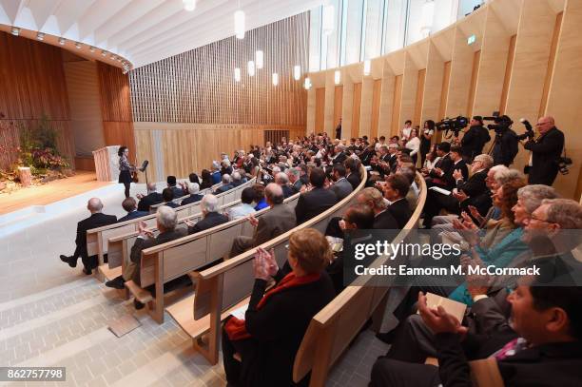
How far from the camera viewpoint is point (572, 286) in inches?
36.6

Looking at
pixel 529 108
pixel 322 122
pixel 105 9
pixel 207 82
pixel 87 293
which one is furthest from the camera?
pixel 322 122

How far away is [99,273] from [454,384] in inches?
162

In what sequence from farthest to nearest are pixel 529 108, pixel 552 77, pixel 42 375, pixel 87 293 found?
pixel 529 108 → pixel 552 77 → pixel 87 293 → pixel 42 375

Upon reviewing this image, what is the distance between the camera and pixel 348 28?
13.5 meters

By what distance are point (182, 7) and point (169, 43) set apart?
2.91 metres

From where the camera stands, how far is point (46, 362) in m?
2.30

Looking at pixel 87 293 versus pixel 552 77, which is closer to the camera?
pixel 87 293

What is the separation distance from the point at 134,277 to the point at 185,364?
3.74 ft

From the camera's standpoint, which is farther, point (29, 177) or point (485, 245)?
point (29, 177)

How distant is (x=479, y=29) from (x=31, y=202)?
1094 cm

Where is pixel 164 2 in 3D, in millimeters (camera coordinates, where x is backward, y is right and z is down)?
(-6285, -2666, -4014)

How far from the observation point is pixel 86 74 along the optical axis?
453 inches

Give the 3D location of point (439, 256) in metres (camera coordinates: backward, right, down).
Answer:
(-2.66, 1.32, 0.56)

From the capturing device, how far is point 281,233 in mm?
2990

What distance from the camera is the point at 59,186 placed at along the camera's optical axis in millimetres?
9008

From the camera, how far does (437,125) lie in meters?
6.36

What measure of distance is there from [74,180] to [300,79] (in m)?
11.3

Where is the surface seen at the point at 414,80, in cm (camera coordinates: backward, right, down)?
(-970, 399, -367)

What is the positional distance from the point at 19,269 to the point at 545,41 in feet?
28.3

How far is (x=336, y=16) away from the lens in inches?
549

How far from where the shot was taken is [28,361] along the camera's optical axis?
2.35 meters

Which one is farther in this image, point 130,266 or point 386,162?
point 386,162
